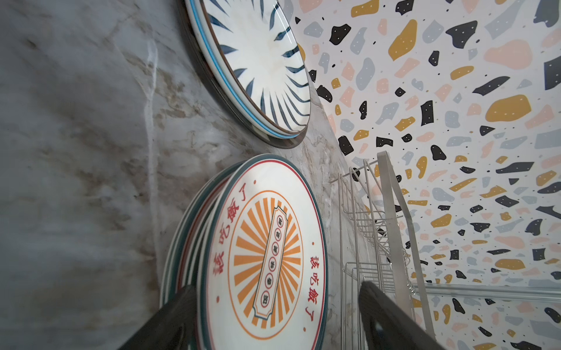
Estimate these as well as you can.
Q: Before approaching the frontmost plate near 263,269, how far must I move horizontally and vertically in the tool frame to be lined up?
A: 0.010 m left, then 0.049 m down.
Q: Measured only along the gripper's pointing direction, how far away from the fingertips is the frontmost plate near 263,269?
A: Approx. 0.059 m.
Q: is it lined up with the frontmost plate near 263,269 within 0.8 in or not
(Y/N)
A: N
